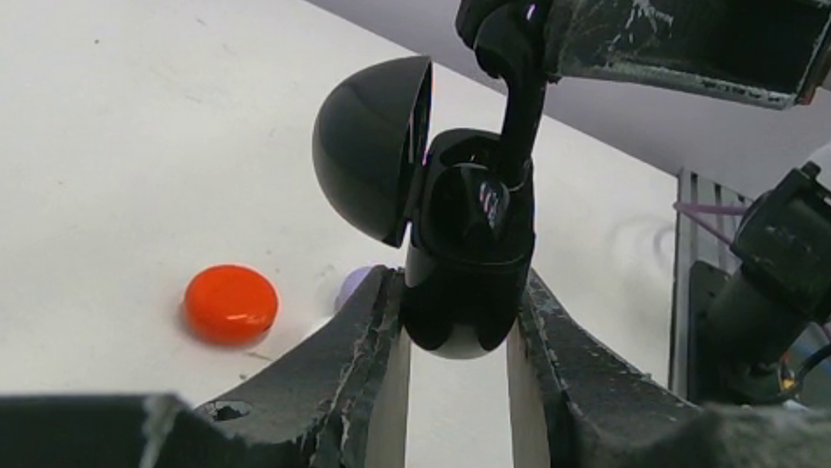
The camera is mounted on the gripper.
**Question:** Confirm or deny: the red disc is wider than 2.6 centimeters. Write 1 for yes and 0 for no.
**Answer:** 1

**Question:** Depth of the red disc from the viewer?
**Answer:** 36.3 centimeters

